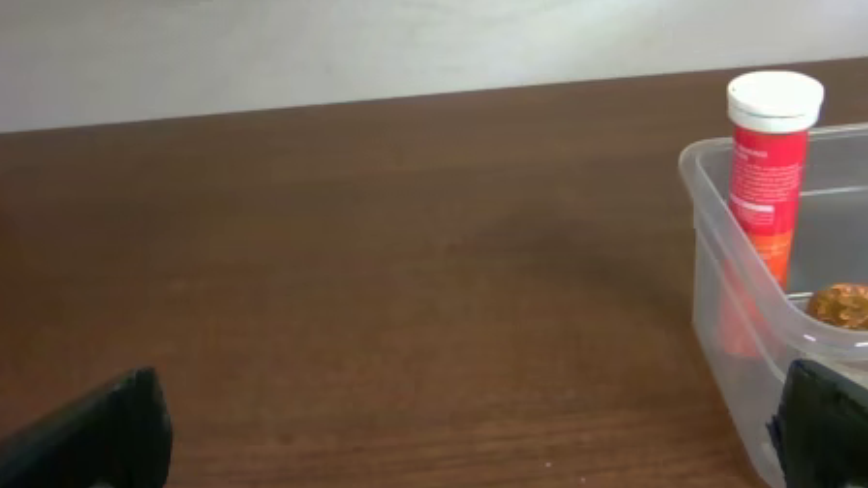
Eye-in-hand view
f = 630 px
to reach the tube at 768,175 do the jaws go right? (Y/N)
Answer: Y
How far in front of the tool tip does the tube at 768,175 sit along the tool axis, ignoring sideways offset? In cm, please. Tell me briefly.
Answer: Approx. 15.4 centimeters.
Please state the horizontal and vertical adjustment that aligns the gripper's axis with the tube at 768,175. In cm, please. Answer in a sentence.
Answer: Move the gripper 11.6 centimeters right and 3.7 centimeters down.
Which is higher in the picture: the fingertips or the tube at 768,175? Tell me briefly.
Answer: The tube at 768,175 is higher in the picture.
